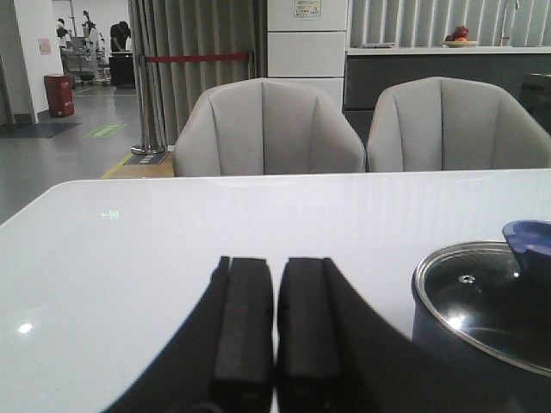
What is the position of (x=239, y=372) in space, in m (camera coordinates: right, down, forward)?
(-0.006, 0.031, 0.072)

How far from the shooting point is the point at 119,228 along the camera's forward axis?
642 mm

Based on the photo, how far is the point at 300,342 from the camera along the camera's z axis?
84 mm

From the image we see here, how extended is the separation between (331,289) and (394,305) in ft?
1.26

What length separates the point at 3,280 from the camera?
503mm

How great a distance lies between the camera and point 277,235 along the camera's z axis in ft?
2.01

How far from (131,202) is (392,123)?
71.8 cm

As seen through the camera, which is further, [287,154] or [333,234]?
[287,154]

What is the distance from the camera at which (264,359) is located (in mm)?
77

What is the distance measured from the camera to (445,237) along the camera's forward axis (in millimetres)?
603

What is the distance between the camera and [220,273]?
0.346 ft

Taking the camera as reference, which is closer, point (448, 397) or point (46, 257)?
point (448, 397)

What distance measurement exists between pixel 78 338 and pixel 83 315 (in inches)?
1.47

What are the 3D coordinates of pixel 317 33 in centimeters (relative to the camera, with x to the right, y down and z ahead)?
(30.0, -112.0, 309.4)

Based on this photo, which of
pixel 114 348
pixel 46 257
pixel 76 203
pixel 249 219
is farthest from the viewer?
pixel 76 203

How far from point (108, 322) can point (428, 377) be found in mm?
420

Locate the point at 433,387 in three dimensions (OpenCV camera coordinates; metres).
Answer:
(0.025, 0.031, 0.067)

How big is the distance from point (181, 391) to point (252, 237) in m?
0.55

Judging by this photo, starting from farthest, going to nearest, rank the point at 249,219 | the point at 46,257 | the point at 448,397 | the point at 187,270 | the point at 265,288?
the point at 249,219
the point at 46,257
the point at 187,270
the point at 265,288
the point at 448,397

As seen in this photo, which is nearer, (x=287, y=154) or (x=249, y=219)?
(x=249, y=219)

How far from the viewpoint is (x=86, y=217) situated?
681 millimetres

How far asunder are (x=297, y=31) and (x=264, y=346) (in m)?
3.24

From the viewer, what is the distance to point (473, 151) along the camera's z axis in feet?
3.83
